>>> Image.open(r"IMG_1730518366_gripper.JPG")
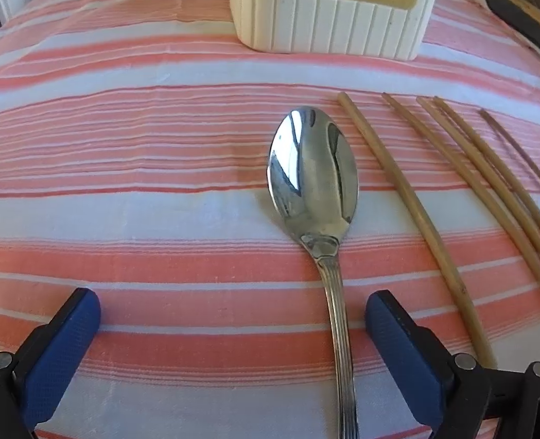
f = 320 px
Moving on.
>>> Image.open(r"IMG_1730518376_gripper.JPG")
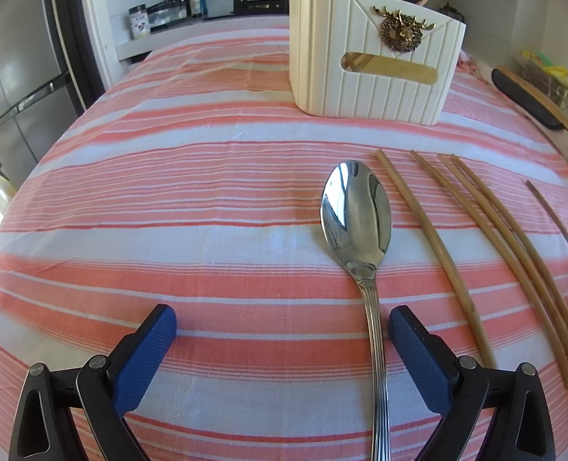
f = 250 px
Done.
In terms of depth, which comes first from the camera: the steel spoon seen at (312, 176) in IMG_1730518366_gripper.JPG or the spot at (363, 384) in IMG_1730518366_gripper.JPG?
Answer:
The spot at (363, 384) in IMG_1730518366_gripper.JPG
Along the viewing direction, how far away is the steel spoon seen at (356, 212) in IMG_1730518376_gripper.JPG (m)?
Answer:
0.126 metres
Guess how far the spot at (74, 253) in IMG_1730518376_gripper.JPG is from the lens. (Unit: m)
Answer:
0.128 metres
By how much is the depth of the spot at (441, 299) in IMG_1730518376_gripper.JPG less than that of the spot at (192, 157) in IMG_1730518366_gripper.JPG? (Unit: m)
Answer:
0.036 metres
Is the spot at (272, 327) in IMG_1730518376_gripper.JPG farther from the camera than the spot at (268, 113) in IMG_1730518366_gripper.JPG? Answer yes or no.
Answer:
No
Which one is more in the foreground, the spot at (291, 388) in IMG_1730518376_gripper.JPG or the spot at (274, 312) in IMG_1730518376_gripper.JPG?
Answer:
The spot at (291, 388) in IMG_1730518376_gripper.JPG
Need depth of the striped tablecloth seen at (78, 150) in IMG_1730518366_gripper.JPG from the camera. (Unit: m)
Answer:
0.144 metres
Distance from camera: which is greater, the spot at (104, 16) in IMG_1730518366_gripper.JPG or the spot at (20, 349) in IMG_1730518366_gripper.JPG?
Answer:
The spot at (104, 16) in IMG_1730518366_gripper.JPG
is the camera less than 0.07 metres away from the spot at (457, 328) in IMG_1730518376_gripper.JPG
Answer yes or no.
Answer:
No
